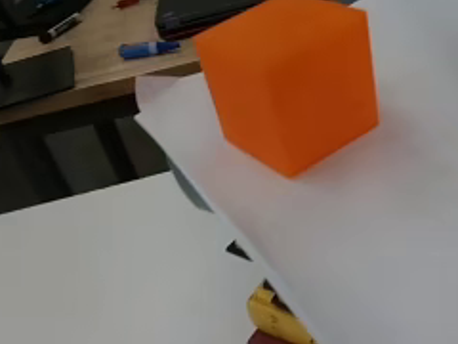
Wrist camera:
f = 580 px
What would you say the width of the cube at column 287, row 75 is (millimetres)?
54 millimetres
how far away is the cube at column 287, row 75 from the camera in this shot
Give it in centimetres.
16.7 centimetres
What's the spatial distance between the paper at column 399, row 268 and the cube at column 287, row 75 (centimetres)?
6.3 centimetres
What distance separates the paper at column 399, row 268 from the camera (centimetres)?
15.0 centimetres
